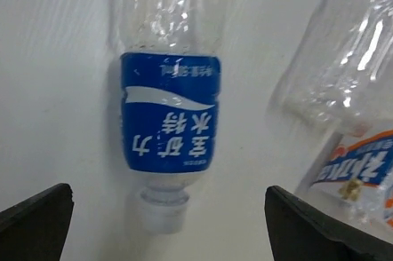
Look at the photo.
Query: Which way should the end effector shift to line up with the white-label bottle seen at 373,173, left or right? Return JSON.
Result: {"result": "right"}
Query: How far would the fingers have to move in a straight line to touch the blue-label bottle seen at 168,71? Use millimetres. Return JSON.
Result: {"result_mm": 72}
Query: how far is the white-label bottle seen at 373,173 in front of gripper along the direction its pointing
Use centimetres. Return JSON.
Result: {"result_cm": 6.5}
